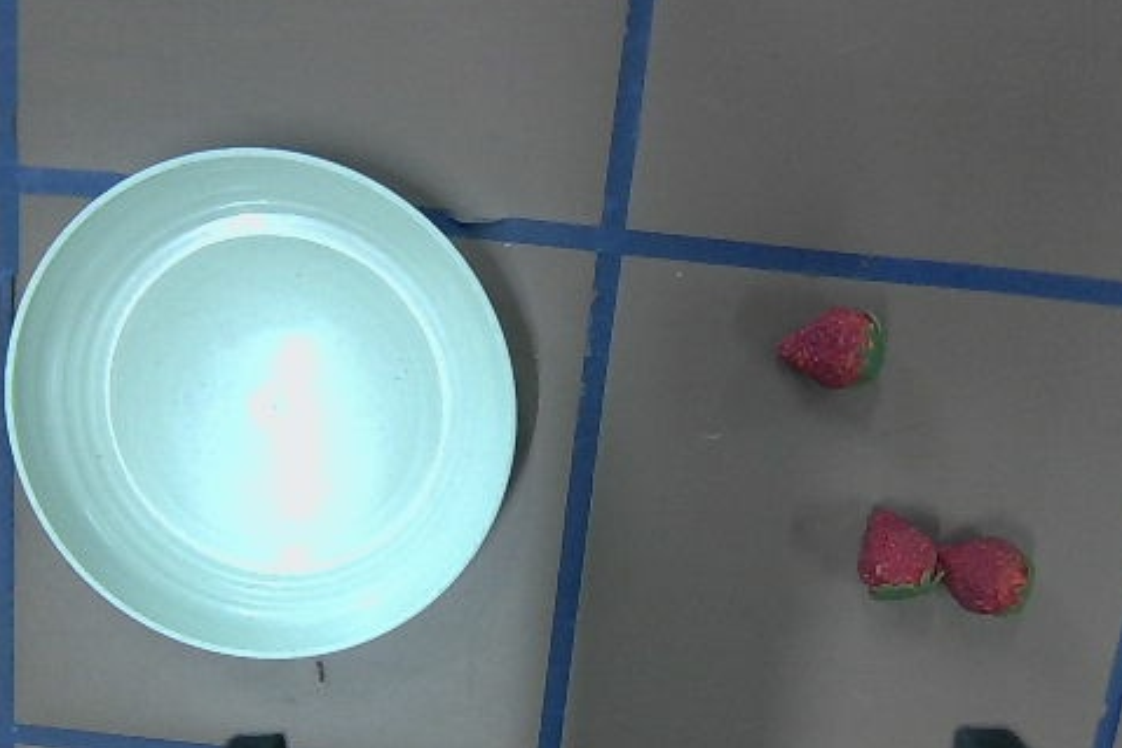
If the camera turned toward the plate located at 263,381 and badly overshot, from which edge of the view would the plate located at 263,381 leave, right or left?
right
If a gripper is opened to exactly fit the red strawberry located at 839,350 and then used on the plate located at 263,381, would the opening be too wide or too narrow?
too narrow
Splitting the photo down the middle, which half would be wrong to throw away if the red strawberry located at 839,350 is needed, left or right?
right
